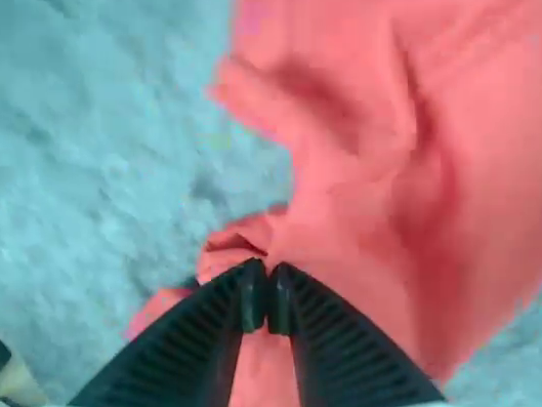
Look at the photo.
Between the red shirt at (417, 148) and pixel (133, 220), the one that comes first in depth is the red shirt at (417, 148).
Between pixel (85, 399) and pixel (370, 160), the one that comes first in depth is pixel (85, 399).
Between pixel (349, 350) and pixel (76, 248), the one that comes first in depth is pixel (349, 350).
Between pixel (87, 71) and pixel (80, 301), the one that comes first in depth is pixel (87, 71).
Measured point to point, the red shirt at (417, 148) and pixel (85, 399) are 0.14 metres apart.
